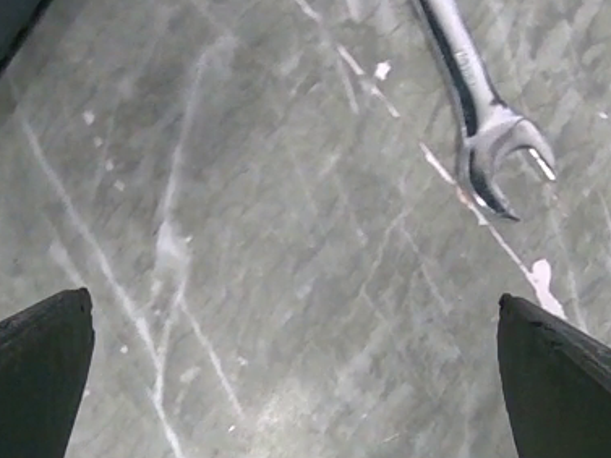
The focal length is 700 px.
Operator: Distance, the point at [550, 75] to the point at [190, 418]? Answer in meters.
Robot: 0.231 m
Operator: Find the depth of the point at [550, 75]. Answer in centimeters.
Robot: 33.6 cm
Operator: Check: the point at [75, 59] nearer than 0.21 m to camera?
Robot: no
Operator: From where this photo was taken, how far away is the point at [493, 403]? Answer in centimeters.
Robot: 33.5 cm
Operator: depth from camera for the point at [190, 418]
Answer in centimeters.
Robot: 29.9 cm
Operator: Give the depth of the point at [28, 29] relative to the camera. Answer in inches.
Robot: 10.8 in
